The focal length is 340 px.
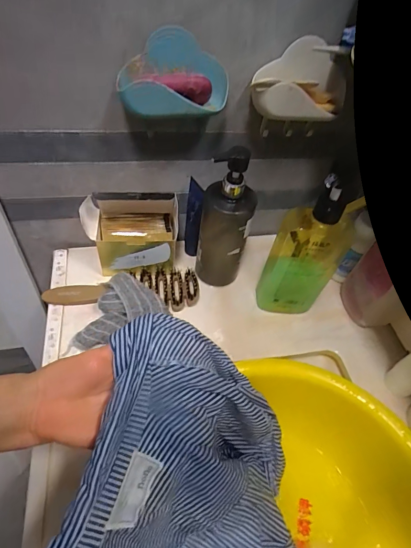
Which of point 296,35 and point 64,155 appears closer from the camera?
point 296,35

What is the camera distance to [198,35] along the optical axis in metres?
0.386

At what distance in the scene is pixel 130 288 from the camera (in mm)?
461

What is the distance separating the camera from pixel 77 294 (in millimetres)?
481

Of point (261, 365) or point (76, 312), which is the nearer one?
point (261, 365)

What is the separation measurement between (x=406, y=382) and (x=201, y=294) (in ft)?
0.942

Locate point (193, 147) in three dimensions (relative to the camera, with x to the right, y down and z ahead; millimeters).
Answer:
(-16, -169, 462)

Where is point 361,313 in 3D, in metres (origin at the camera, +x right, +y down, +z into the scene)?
(0.226, 0.057, 0.501)

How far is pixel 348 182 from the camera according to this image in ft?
1.166

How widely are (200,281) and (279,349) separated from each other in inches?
5.99

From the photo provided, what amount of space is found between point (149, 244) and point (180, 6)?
269 mm

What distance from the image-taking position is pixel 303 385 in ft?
1.358

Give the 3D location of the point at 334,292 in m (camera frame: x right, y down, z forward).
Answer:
(0.200, 0.029, 0.534)

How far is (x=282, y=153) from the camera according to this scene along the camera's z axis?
1.624ft

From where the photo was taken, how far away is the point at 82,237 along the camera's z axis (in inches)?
21.26

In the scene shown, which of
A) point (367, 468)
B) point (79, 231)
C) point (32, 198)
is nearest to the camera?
point (367, 468)

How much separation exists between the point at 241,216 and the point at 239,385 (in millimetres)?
199

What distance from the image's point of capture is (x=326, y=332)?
0.504 m

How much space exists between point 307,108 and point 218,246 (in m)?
0.197

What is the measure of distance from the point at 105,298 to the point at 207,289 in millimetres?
150

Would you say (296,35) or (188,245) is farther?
(188,245)

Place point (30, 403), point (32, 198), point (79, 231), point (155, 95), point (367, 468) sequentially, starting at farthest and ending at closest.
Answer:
1. point (79, 231)
2. point (32, 198)
3. point (367, 468)
4. point (155, 95)
5. point (30, 403)

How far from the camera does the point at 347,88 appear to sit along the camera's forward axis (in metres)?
0.427
